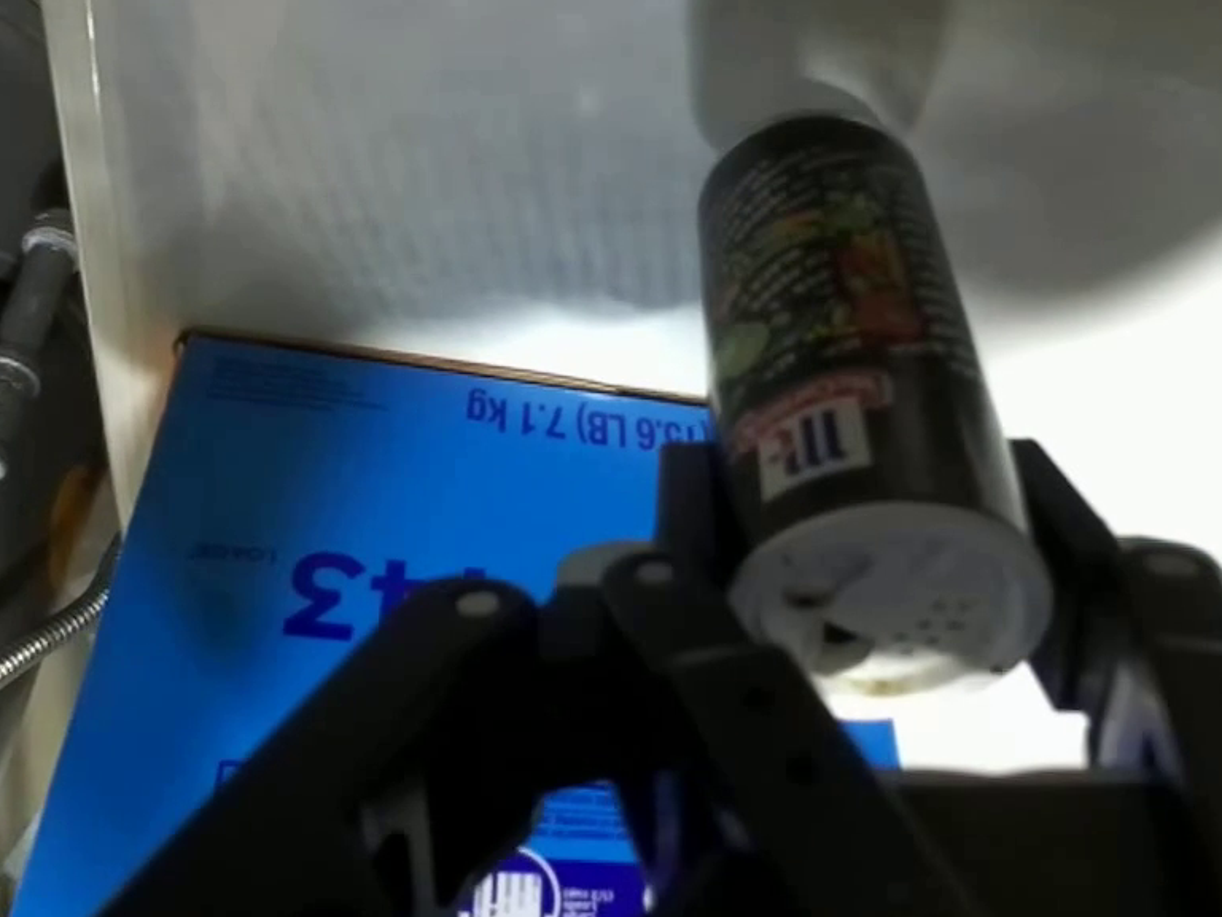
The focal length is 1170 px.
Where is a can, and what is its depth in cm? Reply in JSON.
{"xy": [891, 580], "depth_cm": 14.0}
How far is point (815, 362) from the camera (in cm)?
15.4
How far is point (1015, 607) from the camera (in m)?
0.142
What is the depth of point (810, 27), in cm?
20.4
